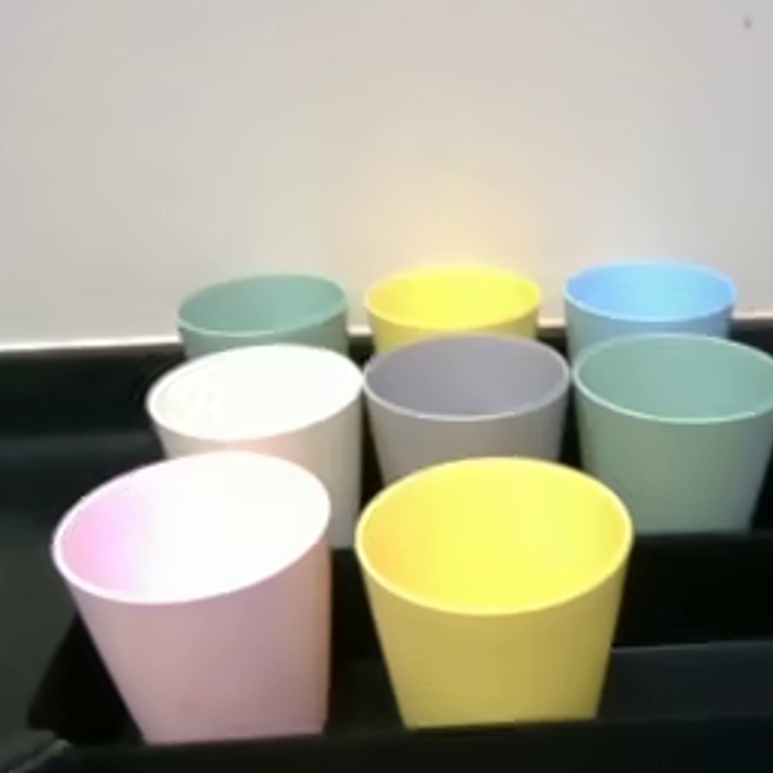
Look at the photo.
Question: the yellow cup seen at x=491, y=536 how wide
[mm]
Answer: 65 millimetres

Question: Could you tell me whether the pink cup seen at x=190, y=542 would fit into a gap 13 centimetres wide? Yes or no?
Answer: yes

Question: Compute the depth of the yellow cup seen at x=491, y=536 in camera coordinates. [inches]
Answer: 11.9 inches

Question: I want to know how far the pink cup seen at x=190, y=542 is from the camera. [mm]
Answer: 308 millimetres

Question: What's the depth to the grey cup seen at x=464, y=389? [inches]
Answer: 15.3 inches

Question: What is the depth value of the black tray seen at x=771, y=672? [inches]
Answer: 13.2 inches

